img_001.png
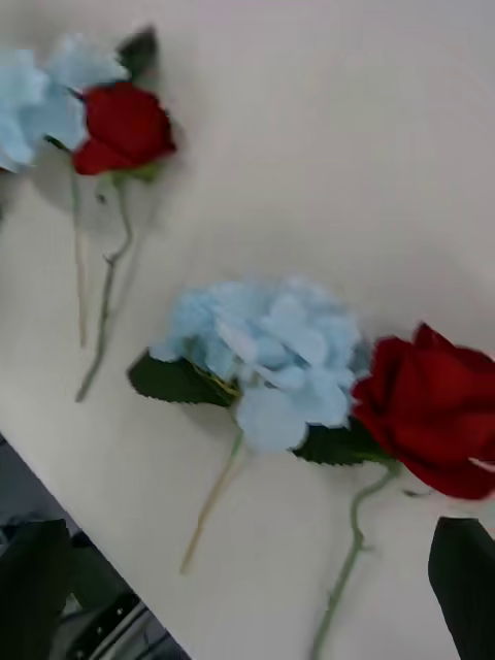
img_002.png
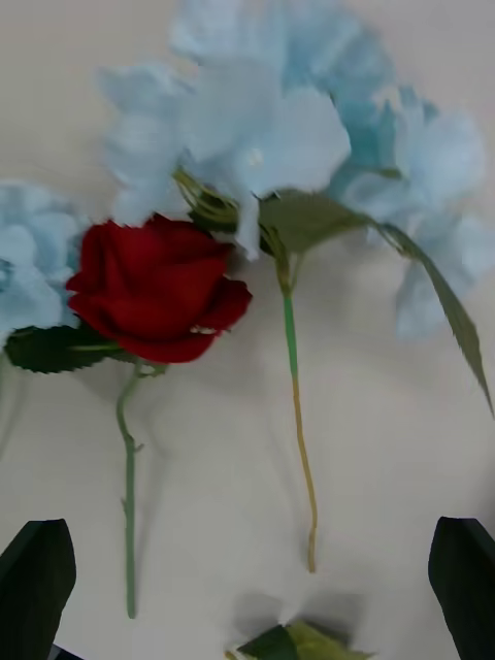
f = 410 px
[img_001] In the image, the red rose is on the right.
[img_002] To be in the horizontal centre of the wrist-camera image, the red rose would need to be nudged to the right.
